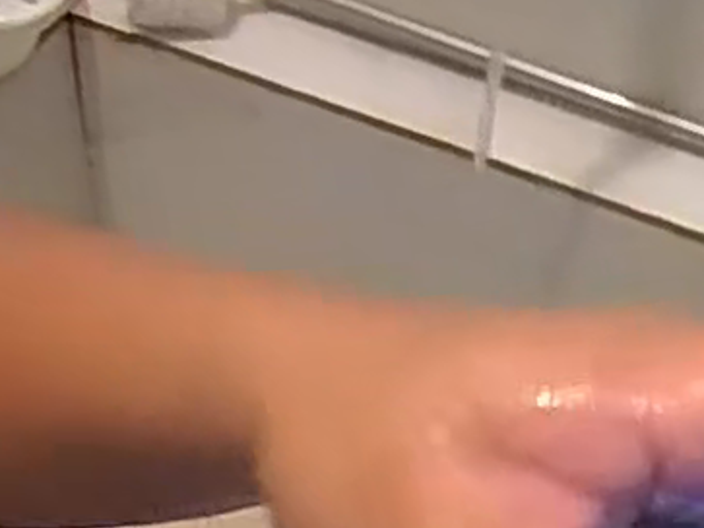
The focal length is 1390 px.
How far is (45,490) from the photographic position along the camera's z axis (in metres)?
0.343

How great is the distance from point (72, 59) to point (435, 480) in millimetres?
907

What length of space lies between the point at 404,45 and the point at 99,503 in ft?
2.389

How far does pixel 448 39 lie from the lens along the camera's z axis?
1.029 m

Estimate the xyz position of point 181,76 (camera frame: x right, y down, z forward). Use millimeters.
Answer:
(-127, -140, 1035)

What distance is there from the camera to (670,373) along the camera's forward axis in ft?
0.765

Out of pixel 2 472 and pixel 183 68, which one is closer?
pixel 2 472

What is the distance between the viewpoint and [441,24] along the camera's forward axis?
104.7 centimetres

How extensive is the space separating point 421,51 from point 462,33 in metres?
0.042

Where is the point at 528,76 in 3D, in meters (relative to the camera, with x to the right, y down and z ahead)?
(0.119, -0.127, 0.960)

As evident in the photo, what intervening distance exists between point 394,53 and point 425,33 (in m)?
0.027

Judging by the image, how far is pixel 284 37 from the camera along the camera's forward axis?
3.442 feet

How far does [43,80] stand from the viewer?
1097 millimetres

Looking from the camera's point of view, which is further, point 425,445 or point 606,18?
point 606,18

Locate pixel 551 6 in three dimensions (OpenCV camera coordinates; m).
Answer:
(0.146, -0.189, 1.041)

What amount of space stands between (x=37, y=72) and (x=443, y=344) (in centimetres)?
89.8

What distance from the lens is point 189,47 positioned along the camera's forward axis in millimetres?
1017

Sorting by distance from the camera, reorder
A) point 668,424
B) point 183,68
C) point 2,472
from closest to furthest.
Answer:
point 668,424 → point 2,472 → point 183,68

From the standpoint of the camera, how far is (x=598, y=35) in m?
1.052

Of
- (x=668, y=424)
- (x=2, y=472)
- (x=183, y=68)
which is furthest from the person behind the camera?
(x=183, y=68)

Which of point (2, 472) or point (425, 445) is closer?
point (425, 445)

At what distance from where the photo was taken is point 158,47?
102.6cm

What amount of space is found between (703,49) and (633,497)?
2.797 ft
